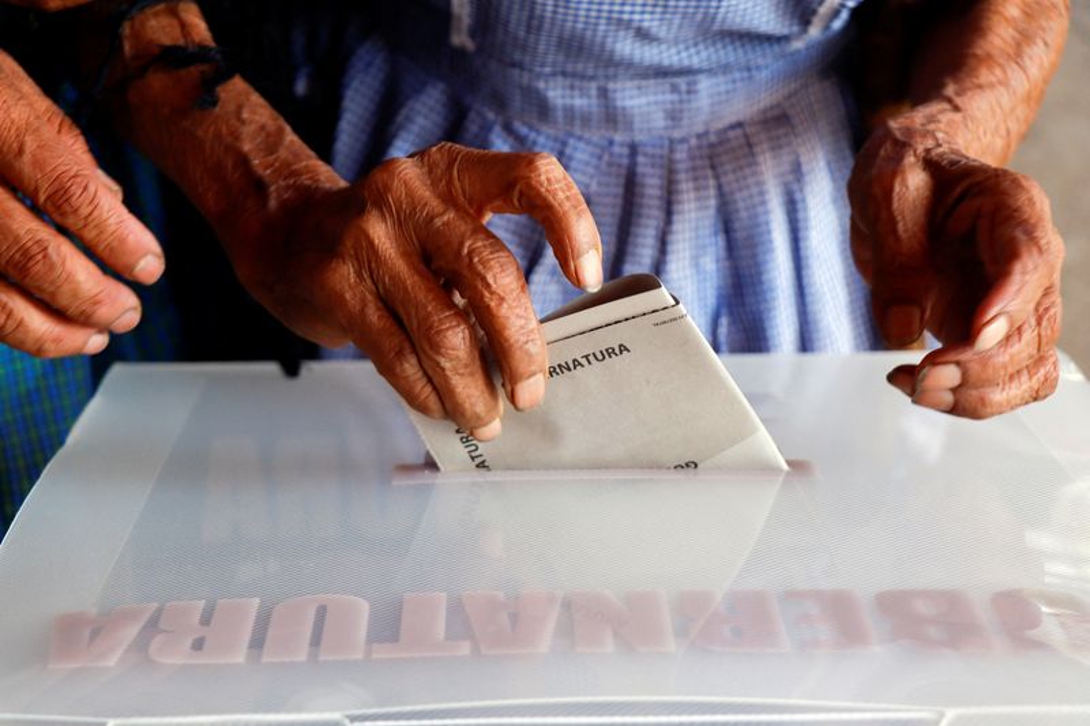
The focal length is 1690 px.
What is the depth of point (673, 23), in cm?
70.2
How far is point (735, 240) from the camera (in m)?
0.762
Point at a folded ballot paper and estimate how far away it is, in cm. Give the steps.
Location: (620, 395)
Edges: (413, 420), (732, 382)
Span in pixels = sqrt((732 - 413)^2 + (420 - 382)^2) = 321 px
True span: about 10.5 cm
Distance from the camera = focal length * true span / span in pixels = 1690 * 10.5 / 321 = 55.3 cm
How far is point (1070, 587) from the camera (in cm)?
51.7
